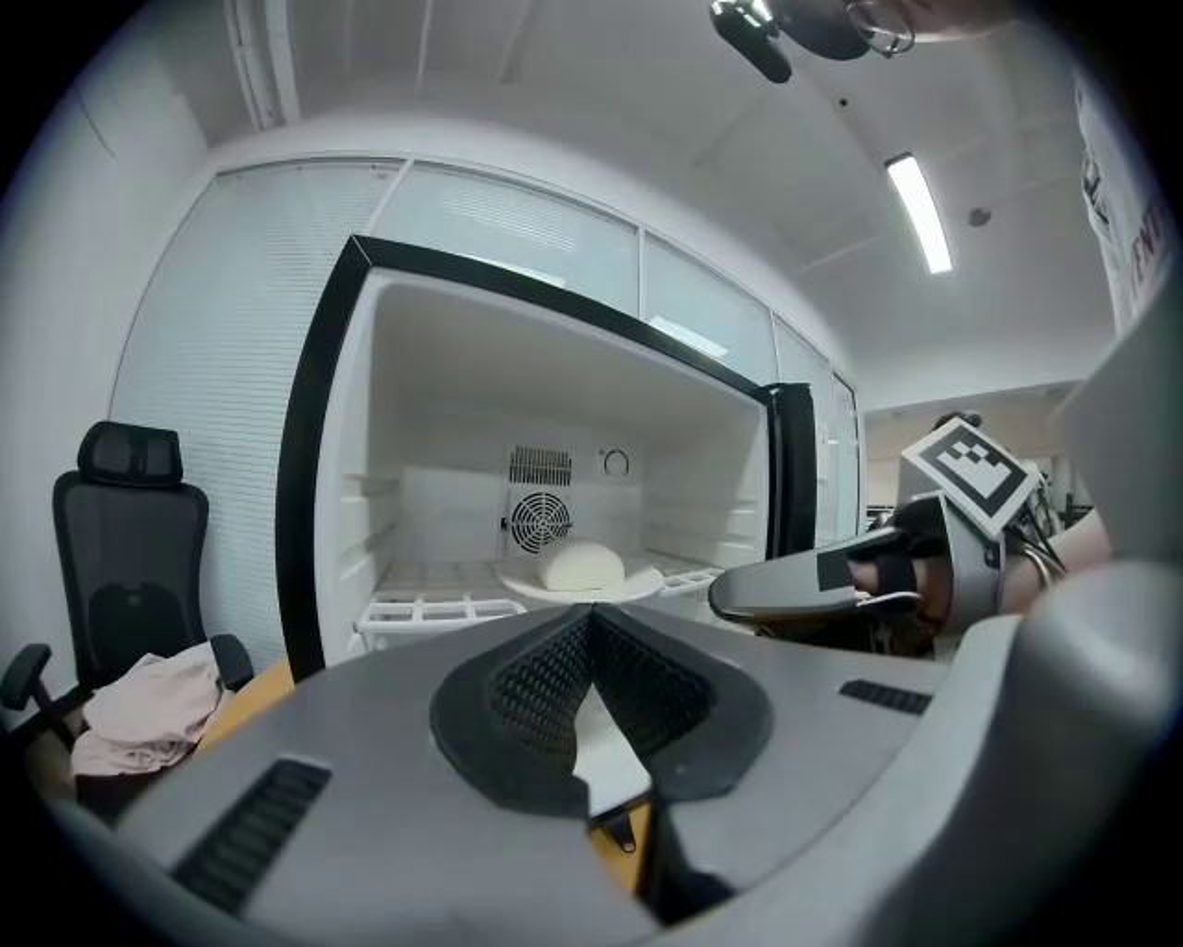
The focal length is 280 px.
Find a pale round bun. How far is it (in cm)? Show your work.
Position in the image: (568, 563)
Edge pixels: (536, 565), (623, 565)
Size in the image = 623 − 536 = 87 px
True size ≈ 7.4 cm
Distance from the camera = focal length × true size ÷ size in the image = 280 × 7.4 ÷ 87 = 23.8 cm
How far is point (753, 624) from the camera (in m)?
0.12
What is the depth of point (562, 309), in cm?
16.0
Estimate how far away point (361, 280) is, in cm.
10.3
